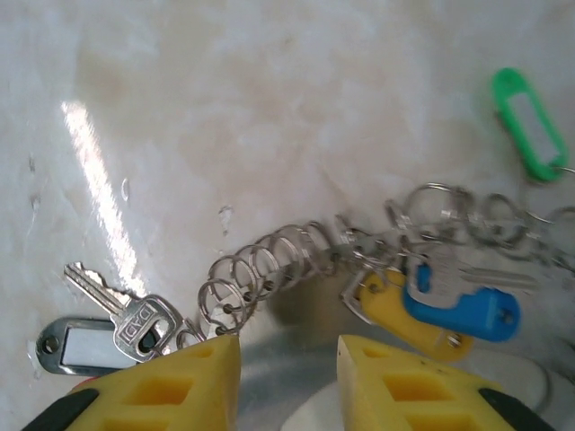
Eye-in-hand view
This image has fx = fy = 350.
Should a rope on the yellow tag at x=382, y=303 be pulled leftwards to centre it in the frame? yes
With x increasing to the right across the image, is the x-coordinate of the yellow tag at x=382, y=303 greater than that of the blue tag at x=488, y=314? no
